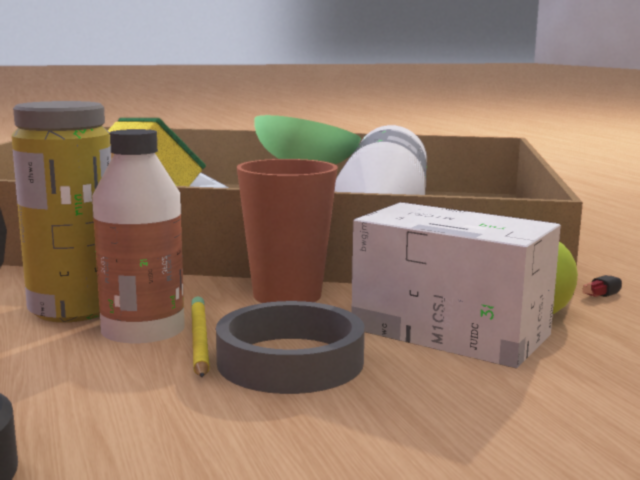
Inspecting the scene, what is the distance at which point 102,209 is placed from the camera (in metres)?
0.500

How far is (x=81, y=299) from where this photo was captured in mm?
546

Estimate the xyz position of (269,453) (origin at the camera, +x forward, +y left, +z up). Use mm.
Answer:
(383, 25, -104)

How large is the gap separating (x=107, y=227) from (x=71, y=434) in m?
0.148

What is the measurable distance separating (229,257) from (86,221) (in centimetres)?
14.8

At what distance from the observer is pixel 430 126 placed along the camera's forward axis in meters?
1.763

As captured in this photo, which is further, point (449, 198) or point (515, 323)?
point (449, 198)

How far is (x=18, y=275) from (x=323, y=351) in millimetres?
334

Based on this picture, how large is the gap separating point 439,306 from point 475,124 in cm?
137.4

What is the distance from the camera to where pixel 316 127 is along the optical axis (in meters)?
0.821

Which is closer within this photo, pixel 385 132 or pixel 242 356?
pixel 242 356

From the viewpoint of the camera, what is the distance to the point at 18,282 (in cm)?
64.1

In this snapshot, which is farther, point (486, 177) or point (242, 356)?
point (486, 177)

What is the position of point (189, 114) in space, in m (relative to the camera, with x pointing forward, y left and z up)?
(1.971, 0.327, 0.315)

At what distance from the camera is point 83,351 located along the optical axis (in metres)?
0.504

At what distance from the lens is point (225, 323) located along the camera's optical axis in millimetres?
487

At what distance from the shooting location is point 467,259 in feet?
1.593
